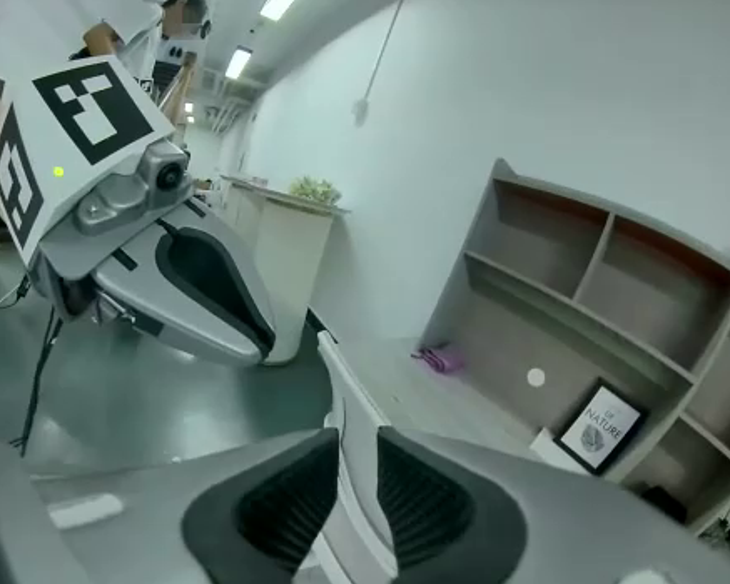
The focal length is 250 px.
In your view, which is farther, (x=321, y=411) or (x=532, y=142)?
(x=321, y=411)

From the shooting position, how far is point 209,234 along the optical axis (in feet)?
0.477

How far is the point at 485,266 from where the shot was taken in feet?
2.247

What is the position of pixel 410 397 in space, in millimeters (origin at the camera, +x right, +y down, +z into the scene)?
(107, 248, 558)

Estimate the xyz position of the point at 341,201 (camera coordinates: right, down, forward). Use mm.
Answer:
(-130, -515, 1381)

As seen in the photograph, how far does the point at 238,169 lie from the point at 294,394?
4.693 m

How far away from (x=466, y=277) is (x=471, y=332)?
0.176 metres

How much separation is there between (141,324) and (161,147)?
9.4cm

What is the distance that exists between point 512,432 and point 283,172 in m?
2.477

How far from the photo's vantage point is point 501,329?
685mm

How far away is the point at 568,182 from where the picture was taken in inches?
21.53

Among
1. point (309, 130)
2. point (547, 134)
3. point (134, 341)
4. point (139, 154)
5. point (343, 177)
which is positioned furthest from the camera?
point (309, 130)

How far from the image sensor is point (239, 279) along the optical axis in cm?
15.3

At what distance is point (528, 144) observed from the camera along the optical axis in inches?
24.66

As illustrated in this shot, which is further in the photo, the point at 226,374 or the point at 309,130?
the point at 309,130

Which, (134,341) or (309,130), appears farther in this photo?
(309,130)

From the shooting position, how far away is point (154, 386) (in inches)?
30.19

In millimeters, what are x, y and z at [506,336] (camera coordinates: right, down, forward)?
(412, 125, 673)

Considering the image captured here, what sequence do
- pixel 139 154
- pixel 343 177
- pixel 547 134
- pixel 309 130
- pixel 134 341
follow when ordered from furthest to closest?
pixel 309 130
pixel 343 177
pixel 134 341
pixel 547 134
pixel 139 154

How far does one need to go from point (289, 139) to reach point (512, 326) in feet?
7.941

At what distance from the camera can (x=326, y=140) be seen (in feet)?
5.157

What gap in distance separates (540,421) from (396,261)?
0.755m

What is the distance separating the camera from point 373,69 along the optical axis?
1216mm
